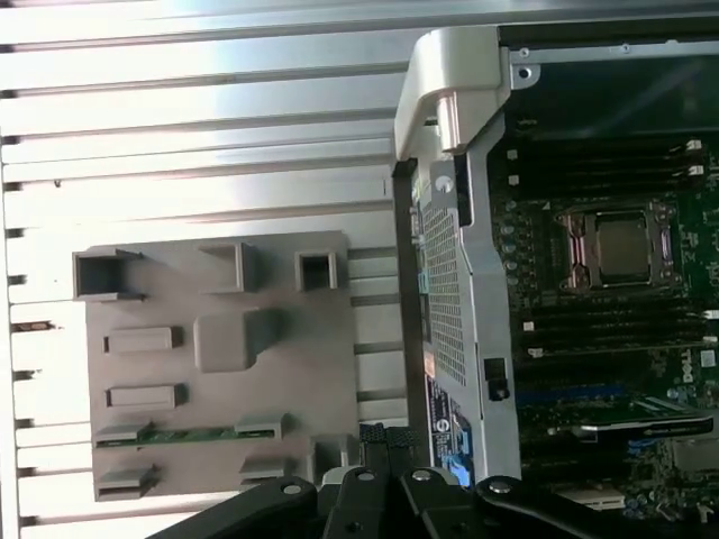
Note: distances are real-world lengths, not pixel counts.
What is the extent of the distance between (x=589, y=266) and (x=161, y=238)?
351 millimetres

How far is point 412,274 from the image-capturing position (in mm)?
357

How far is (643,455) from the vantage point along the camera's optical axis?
356 mm

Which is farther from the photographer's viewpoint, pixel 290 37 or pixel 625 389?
pixel 290 37

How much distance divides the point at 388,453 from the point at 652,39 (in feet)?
0.754

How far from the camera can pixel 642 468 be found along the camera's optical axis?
0.356m

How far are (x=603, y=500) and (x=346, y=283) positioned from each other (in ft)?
0.861

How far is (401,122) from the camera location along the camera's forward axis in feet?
0.941

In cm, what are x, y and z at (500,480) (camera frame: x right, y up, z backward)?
(3.7, -5.3, -11.4)

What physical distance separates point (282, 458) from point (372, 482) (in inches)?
10.64

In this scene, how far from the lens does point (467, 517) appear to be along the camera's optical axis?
0.097m

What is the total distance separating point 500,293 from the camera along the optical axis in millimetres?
206

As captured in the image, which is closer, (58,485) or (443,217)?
(443,217)

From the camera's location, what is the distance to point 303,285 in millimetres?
333

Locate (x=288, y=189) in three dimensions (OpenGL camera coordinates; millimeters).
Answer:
(-58, 73, -375)

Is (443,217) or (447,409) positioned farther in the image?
(447,409)

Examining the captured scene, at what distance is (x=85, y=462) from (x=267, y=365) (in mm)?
172

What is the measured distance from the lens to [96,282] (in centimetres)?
34.2

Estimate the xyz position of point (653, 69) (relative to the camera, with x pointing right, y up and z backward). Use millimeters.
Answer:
(158, 110, -234)

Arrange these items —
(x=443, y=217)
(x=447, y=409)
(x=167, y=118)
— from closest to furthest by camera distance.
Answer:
(x=443, y=217), (x=447, y=409), (x=167, y=118)

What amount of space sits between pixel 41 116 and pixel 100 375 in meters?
0.226

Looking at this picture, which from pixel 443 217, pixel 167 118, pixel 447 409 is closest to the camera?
pixel 443 217

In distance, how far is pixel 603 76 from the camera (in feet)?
0.790
